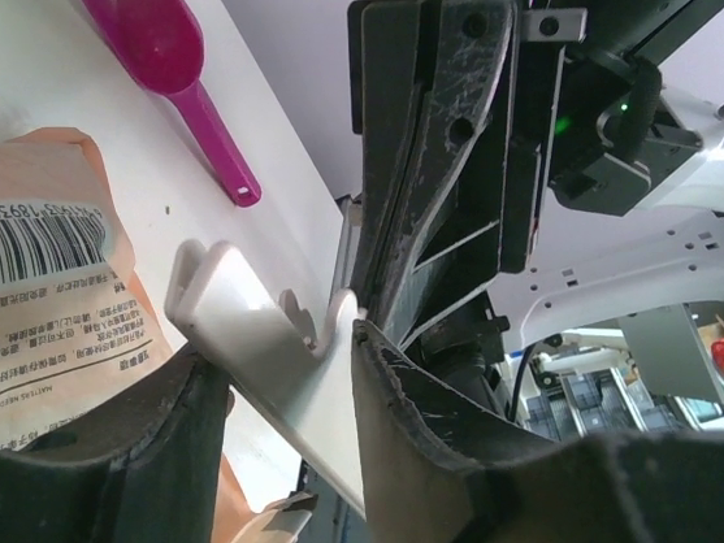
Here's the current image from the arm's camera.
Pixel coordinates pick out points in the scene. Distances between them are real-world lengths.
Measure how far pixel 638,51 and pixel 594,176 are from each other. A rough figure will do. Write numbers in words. six centimetres
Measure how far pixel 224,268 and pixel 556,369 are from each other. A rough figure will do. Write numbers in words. one hundred fifty-one centimetres
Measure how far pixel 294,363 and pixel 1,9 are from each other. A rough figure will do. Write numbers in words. twenty-eight centimetres
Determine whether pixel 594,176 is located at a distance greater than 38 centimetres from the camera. no
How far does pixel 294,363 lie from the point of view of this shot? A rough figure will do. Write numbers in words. fourteen centimetres
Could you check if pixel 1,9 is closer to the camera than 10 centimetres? no
